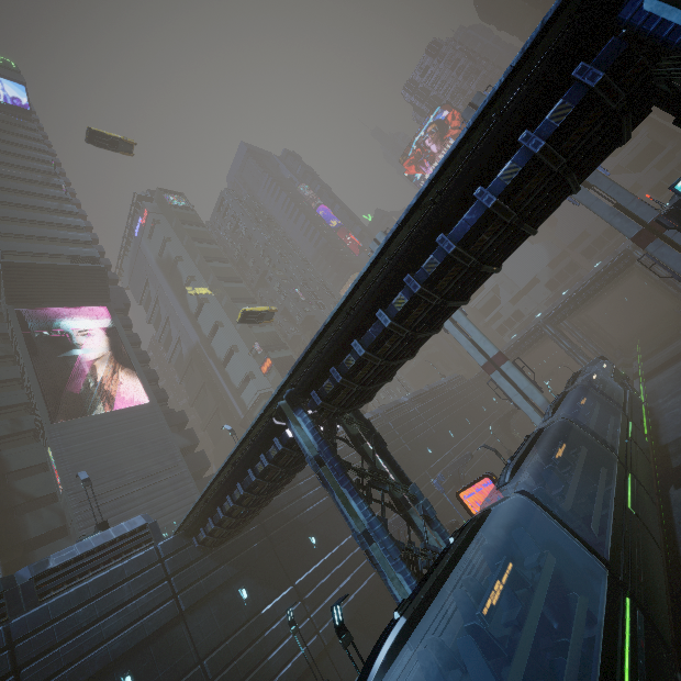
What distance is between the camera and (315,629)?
67.4ft

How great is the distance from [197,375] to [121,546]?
52.9 m

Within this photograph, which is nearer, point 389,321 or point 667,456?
point 389,321

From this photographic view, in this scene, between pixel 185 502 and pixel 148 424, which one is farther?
pixel 148 424

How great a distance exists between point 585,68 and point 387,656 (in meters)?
11.4

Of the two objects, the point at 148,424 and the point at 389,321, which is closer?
the point at 389,321

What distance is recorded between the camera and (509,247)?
9.53m

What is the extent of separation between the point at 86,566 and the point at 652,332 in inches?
3831

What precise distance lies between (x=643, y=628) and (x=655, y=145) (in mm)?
96733

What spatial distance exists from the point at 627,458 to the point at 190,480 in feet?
110

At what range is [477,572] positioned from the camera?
12.1 m

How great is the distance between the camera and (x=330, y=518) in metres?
26.2

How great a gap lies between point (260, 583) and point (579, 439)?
1916 centimetres

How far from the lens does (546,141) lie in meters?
7.47

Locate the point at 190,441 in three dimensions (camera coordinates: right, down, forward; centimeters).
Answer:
(-1680, 1125, 3925)

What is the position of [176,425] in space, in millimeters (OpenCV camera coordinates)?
(-18781, 9721, 40059)

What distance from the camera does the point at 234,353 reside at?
2366 inches

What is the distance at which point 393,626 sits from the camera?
6.63 metres

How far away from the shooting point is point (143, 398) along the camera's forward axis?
127 ft

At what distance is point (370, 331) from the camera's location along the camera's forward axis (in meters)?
10.8

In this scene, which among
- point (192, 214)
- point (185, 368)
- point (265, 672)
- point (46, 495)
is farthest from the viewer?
point (192, 214)

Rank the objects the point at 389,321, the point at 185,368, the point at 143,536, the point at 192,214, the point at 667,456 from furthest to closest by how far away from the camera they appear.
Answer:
the point at 192,214, the point at 185,368, the point at 667,456, the point at 143,536, the point at 389,321

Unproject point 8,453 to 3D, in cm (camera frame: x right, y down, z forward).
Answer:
(-2832, 959, 2981)
